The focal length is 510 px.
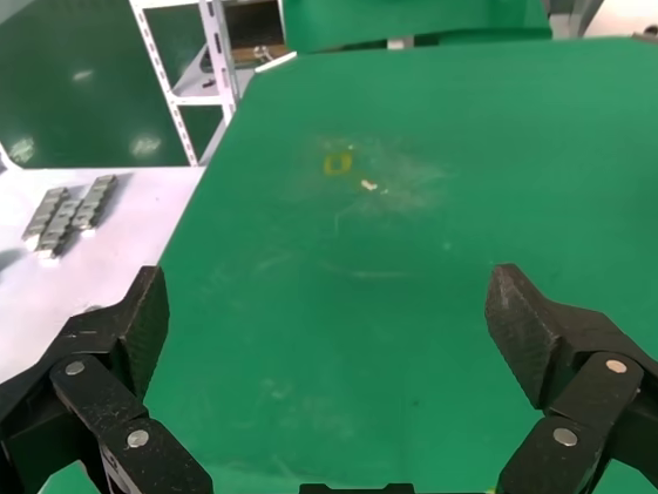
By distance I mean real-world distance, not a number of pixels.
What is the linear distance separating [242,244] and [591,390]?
0.454 meters

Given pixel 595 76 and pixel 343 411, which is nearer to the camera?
pixel 343 411

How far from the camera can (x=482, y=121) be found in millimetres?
662

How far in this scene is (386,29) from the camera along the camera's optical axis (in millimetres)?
1592

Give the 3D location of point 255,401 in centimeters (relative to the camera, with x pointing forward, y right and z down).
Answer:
(39.8, -5.9, 12.2)

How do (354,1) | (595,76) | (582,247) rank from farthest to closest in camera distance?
(354,1)
(595,76)
(582,247)

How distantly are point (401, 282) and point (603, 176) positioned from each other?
0.264 meters

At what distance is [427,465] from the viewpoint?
0.353 meters

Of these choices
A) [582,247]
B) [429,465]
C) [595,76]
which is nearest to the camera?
[429,465]

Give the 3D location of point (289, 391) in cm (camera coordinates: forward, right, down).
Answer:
(40.3, -3.2, 11.4)

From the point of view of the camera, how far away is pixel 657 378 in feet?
0.355

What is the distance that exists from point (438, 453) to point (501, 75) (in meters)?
0.570

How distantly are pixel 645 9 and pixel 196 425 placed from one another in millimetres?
2360

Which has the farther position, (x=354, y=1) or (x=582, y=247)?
(x=354, y=1)

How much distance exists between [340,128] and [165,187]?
0.335 m

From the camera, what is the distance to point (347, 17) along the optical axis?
5.201 feet

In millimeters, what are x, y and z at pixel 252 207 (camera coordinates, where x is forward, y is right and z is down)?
(577, -88, -46)

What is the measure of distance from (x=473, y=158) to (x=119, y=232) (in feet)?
1.733

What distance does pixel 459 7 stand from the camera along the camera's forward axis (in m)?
1.501

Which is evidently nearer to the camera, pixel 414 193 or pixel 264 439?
pixel 264 439

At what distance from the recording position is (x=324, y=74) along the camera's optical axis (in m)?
0.797

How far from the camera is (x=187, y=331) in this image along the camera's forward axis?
0.453 metres

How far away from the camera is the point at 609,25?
2122 mm
